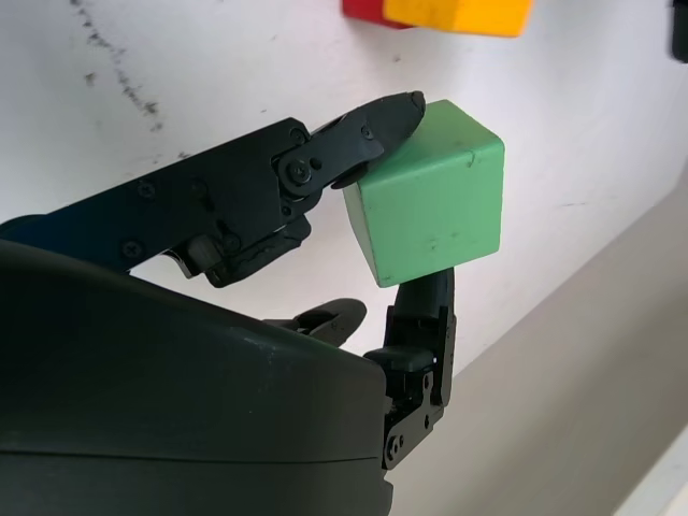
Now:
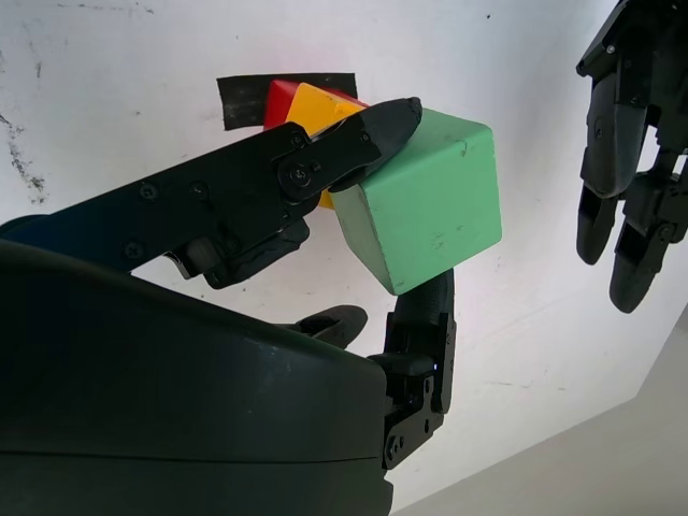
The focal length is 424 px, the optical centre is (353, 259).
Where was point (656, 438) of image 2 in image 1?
out of view
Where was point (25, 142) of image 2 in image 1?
[129, 65]
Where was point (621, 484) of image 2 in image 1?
[667, 270]
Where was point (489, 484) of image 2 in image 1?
[558, 302]
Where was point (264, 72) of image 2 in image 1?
out of view
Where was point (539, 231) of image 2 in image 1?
[596, 31]
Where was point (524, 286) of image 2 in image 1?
[582, 98]
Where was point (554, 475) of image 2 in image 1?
[607, 280]
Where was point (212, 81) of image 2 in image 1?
out of view
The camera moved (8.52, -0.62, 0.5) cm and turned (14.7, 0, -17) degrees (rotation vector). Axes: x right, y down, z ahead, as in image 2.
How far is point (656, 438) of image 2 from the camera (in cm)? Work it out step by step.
In image 1: out of view, so can't triangulate
Estimated depth ≈ 110.8 cm
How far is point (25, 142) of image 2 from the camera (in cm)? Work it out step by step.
In image 1: (129, 65)
Lens distortion: small
Corrected for the turn = (129, 65) rotated by (-14.7, 0, 17) degrees = (195, 134)
Parallax in x = 195 − 25 = 170 px
Pixels from centre = 195 − 353 = -158 px
Depth = (focal length × move right − pixels from centre × move ahead) / parallax = (424 × 8.52 − (-158) × 0.5) / 170 = (3612.48 − (-79)) / 170 = 3691.48 / 170 = 21.7 cm
